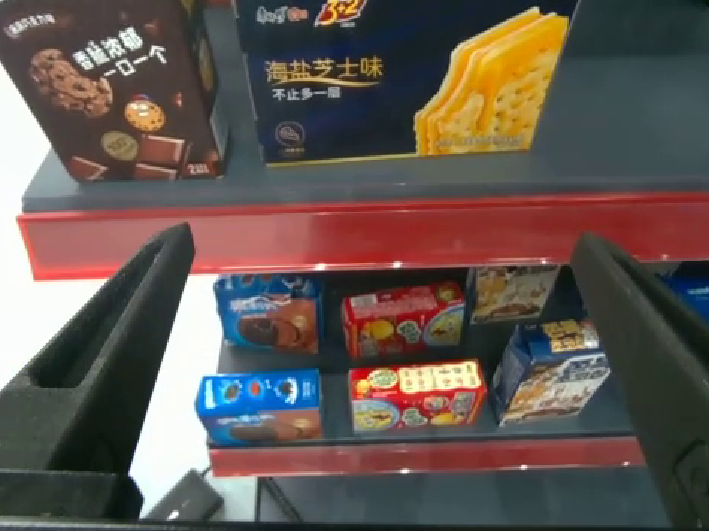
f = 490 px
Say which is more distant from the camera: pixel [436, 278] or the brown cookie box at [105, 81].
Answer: Probably pixel [436, 278].
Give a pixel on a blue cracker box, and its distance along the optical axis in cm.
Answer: [411, 73], 24 cm
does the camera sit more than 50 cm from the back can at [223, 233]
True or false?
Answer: No back can in view, so I can't say.
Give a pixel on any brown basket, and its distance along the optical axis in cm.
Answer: I'd need a view that shows the brown basket, and this one doesn't.
